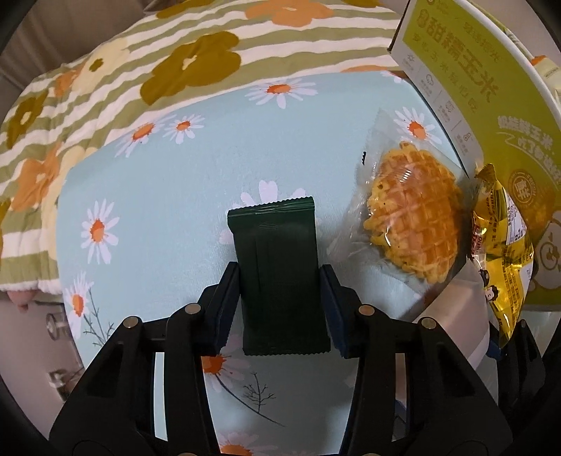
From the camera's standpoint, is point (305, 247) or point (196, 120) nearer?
point (305, 247)

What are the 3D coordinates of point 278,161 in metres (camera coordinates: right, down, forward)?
(-0.002, -0.037, 0.144)

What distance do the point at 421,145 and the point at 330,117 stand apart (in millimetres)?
83

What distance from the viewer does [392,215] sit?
109 mm

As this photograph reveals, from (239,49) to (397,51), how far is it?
0.419 m

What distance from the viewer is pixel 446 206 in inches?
4.29

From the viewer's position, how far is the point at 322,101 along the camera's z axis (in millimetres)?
159

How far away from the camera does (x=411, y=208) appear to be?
107 millimetres

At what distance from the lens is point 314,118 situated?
15.4cm

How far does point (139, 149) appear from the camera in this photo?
0.489 feet

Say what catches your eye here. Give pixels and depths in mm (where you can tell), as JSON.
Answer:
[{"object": "wrapped waffle", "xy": [413, 217], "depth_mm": 106}, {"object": "dark green snack packet", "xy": [276, 245], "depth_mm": 112}, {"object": "daisy tablecloth", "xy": [158, 210], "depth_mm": 135}, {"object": "striped floral blanket", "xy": [140, 70], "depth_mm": 413}, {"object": "yellow foil packet", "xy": [501, 252]}]

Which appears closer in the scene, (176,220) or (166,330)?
(166,330)

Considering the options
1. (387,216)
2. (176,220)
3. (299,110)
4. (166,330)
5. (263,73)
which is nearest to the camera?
(166,330)

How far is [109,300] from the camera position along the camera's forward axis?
0.387 ft

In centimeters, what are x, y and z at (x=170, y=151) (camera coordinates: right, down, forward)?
(-8.6, -5.0, 14.7)

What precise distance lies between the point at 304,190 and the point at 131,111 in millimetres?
467

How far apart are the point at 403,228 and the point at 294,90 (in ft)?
0.466

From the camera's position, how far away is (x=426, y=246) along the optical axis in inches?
4.15
